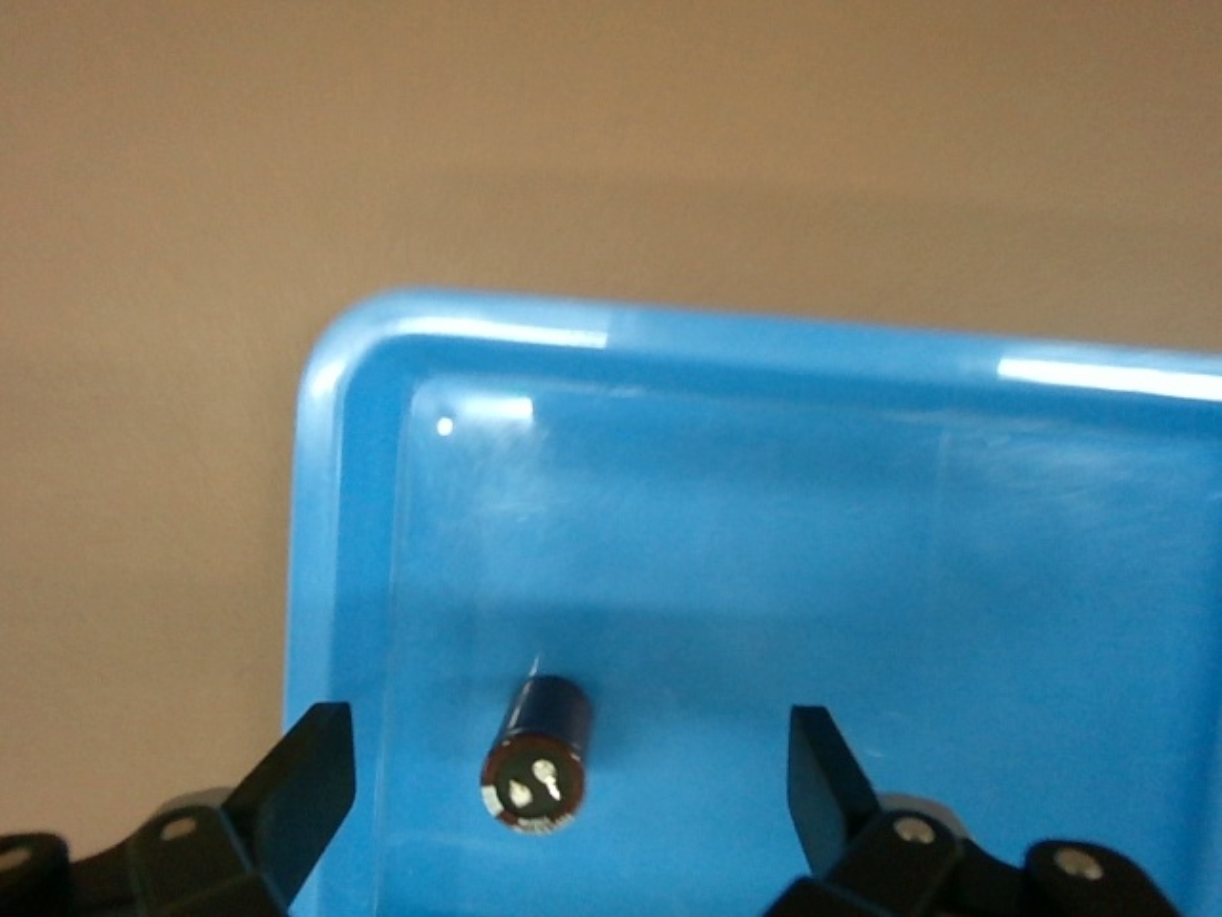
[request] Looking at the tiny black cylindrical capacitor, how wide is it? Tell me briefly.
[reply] The tiny black cylindrical capacitor: about 2.5 centimeters.
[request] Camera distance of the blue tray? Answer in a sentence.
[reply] The blue tray sits about 24.4 centimeters away.
